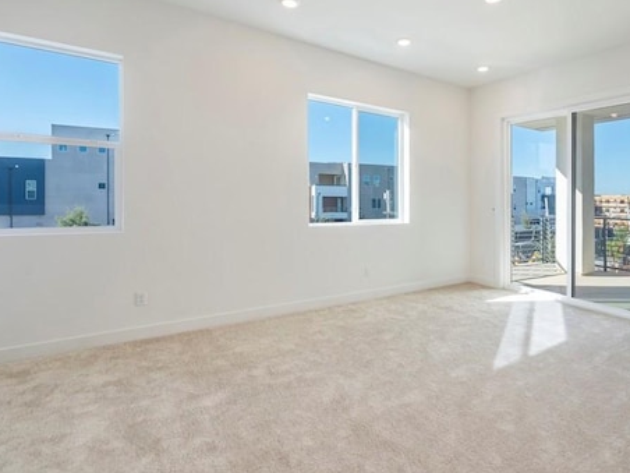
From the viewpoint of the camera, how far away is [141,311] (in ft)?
11.6

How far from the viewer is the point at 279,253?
4.11 meters

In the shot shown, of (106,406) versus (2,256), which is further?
(2,256)

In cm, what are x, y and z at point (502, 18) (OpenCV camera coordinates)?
(166, -192, 322)

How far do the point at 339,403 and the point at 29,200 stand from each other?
272cm

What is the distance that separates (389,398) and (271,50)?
130 inches

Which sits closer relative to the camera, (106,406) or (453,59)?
(106,406)

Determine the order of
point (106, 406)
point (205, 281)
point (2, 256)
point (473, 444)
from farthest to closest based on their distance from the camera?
point (205, 281)
point (2, 256)
point (106, 406)
point (473, 444)

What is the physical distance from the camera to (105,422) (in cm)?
230

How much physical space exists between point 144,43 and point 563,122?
4.53 meters

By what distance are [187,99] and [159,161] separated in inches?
23.5

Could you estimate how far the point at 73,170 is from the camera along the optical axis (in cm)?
332

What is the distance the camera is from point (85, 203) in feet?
11.1

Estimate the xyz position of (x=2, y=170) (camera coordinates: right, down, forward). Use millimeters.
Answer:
(-2240, -488, 3125)

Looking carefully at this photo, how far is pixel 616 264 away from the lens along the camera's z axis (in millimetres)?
4013

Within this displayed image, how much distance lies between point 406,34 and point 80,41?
2768mm

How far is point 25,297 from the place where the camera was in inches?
124

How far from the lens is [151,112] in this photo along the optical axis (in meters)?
3.43

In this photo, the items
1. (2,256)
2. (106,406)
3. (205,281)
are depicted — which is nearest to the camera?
(106,406)

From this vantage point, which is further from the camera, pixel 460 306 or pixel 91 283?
pixel 460 306

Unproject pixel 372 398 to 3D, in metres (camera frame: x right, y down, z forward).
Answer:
(0.36, 0.96, 2.41)

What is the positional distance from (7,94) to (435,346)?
12.3 feet

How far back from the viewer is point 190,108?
358cm
